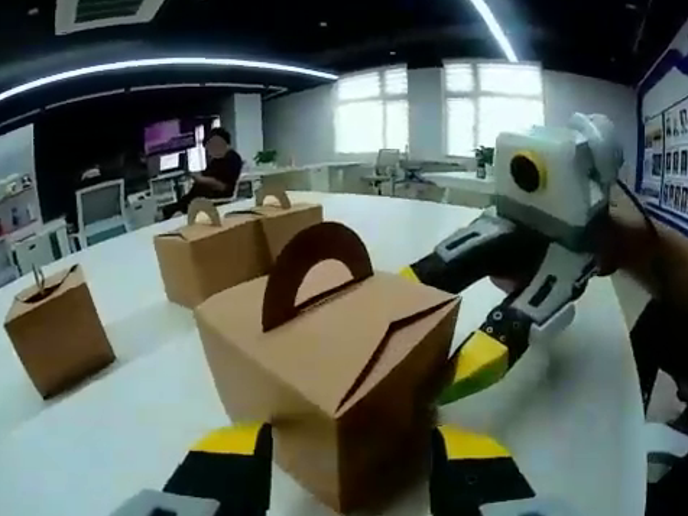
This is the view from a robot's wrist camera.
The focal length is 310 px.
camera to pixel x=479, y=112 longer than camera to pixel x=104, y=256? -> Yep
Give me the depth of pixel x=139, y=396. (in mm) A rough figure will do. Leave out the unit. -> 179
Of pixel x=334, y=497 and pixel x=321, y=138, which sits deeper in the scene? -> pixel x=321, y=138
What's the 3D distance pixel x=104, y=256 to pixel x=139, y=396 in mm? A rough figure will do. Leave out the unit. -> 588
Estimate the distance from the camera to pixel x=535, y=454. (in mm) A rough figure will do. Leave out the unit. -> 125
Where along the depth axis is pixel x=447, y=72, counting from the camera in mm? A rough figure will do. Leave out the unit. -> 3959
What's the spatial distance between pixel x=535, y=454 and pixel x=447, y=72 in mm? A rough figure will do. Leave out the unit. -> 5116
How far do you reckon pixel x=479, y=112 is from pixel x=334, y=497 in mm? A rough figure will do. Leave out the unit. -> 4878
